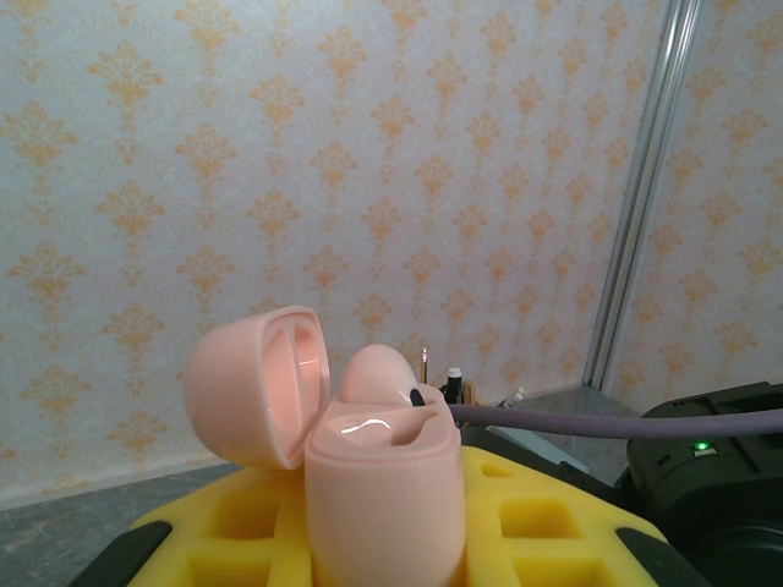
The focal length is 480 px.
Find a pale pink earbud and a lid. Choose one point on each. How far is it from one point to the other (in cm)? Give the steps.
Pale pink earbud: at (379, 376), depth ~ 7.9 cm
Lid: at (257, 373), depth ~ 5.8 cm
Gap across the image ~ 1.5 cm
Depth gap = 7.9 - 5.8 = 2.1 cm
Straight-line distance = sqrt(gap across the image**2 + depth gap**2) = sqrt(1.5**2 + 2.1**2) = 2.6 cm
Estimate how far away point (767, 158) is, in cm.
67.6
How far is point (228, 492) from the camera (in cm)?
6.9
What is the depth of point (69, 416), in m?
0.498
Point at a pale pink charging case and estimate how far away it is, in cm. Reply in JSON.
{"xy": [384, 489], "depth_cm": 5.3}
